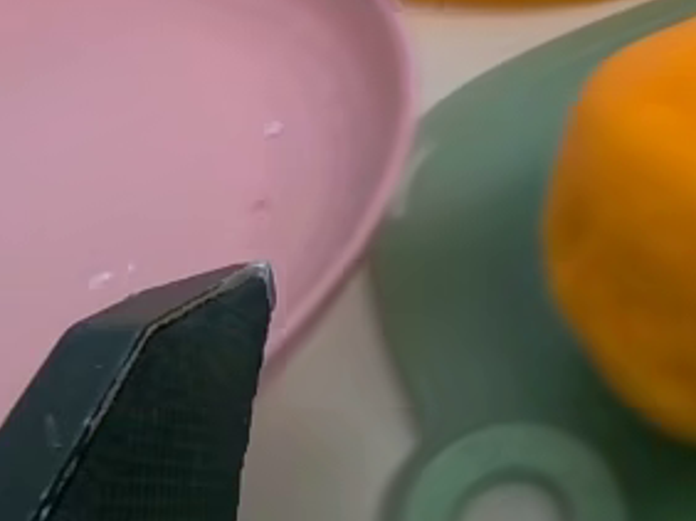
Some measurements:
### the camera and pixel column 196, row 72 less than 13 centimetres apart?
nope

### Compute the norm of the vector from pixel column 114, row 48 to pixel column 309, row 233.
around 9.1 centimetres

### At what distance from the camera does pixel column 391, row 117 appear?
around 20.6 centimetres

